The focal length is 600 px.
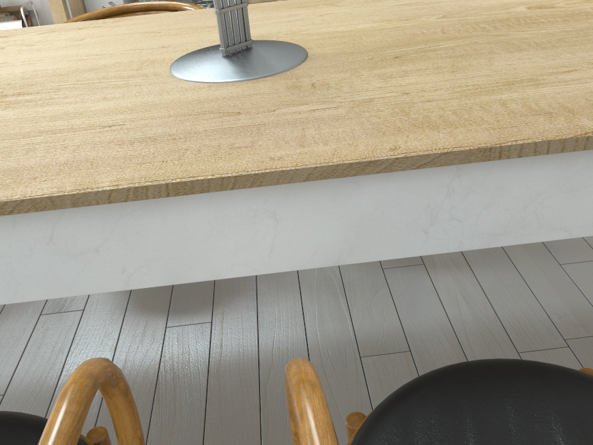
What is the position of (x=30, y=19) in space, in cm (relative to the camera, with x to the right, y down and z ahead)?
(-187, -143, 421)

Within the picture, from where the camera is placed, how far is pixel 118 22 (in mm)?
1547

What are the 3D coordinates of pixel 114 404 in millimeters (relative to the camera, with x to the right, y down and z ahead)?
(-215, 215, 726)

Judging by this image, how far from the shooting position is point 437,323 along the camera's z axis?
64.9 inches

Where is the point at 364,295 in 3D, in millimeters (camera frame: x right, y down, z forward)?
(198, 213, 1780)

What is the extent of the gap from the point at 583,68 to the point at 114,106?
0.76 metres

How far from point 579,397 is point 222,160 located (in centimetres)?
55

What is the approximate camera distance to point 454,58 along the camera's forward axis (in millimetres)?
1049

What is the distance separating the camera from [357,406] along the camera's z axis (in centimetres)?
143

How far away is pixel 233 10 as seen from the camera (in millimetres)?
1100

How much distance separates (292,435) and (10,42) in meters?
1.21

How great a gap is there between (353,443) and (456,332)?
906 millimetres

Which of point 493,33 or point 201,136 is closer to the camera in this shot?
point 201,136

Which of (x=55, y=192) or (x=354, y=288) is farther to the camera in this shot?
(x=354, y=288)

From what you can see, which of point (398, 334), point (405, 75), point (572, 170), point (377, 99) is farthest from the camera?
point (398, 334)

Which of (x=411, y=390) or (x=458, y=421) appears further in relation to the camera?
(x=411, y=390)

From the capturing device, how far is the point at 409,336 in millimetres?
1616

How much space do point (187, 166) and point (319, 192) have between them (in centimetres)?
18

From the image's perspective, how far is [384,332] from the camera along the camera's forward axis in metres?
1.64

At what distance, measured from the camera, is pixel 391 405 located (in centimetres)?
81

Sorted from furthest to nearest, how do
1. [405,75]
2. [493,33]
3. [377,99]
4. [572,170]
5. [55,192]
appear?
[493,33], [405,75], [377,99], [572,170], [55,192]

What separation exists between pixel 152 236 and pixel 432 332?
1011 millimetres

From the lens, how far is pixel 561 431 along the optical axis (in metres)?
0.75
